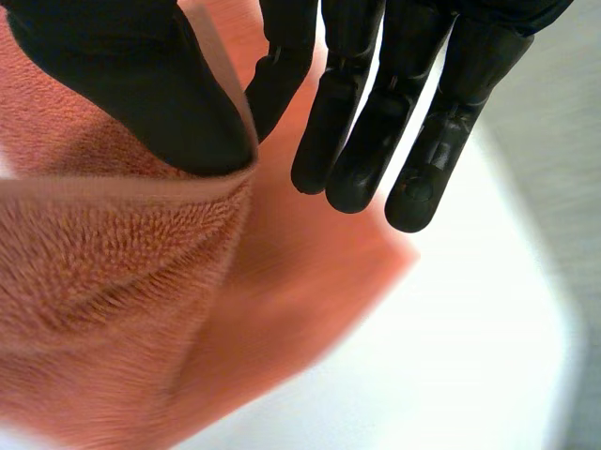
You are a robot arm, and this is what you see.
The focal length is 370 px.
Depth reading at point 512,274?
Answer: 0.484 metres
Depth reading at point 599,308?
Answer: 0.567 metres
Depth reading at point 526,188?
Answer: 0.559 metres
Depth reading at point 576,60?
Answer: 0.497 metres
